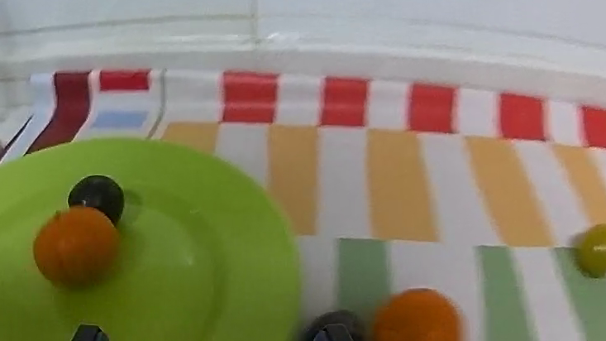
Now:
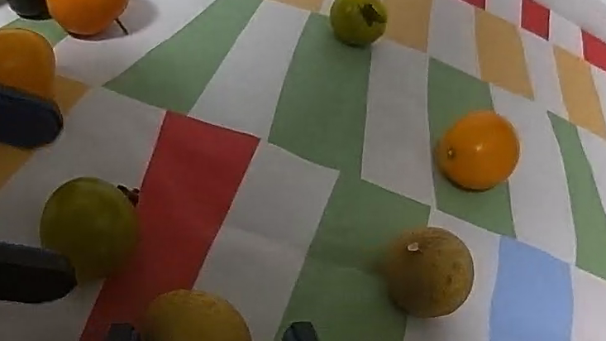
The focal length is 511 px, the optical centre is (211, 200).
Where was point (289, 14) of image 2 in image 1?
[539, 259]
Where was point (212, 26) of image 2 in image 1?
[503, 314]
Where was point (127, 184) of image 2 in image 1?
out of view
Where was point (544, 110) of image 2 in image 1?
out of view
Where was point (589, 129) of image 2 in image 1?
out of view
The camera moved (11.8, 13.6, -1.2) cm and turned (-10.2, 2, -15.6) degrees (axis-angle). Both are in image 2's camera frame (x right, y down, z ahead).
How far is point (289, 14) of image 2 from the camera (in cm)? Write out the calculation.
Match in image 1: (539, 259)
Lens distortion: too large to triangulate
Depth by eye ≈ 25.7 cm
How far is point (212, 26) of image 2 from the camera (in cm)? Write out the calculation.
Match in image 1: (503, 314)
Lens distortion: too large to triangulate
Depth by eye ≈ 23.8 cm
